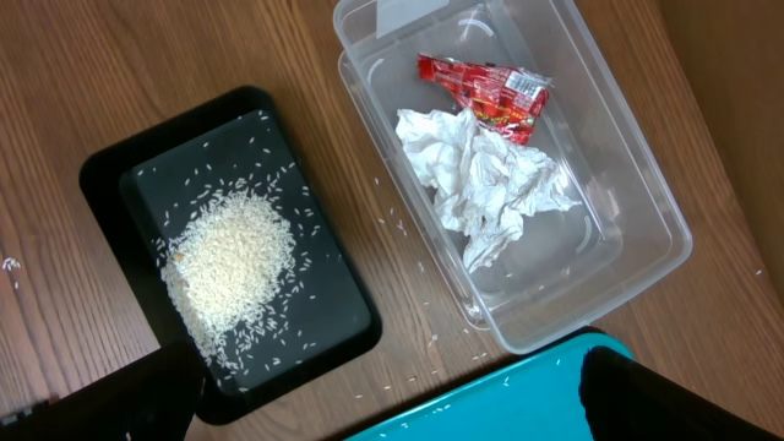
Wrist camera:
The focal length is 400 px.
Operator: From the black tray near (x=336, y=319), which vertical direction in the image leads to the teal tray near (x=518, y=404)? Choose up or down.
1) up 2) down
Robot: 2
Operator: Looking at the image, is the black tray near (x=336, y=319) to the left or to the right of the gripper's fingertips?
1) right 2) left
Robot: 2
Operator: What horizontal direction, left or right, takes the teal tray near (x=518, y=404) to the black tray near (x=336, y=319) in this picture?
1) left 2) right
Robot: 1
